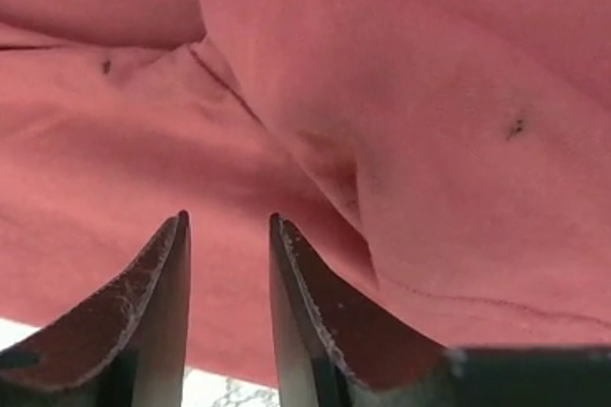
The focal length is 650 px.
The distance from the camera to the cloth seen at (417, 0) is 16.6 cm.
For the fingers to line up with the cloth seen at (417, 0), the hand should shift 4.9 cm to the right.
